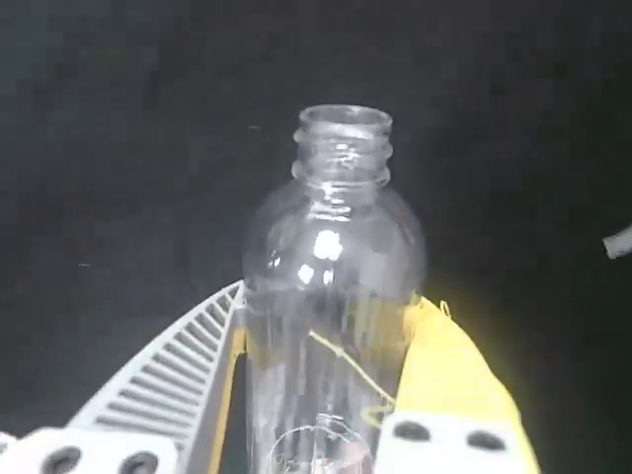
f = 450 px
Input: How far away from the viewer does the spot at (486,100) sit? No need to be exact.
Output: 171mm
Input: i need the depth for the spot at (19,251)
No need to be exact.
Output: 201mm
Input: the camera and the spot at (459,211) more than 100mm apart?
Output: yes
